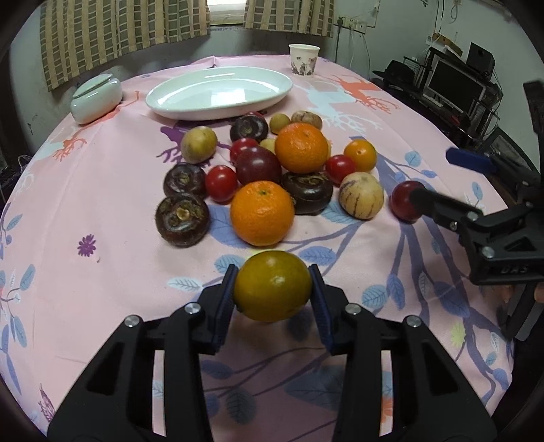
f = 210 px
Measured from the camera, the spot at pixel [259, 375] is 93 mm away.
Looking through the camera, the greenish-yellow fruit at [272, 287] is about 92 mm away.
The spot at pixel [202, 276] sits 137 mm from the camera.
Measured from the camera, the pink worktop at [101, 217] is 158 mm away.
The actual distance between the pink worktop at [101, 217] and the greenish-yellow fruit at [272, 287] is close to 185 mm.
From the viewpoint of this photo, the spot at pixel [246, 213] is 134 mm away.
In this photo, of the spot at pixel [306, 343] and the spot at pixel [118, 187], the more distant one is the spot at pixel [118, 187].
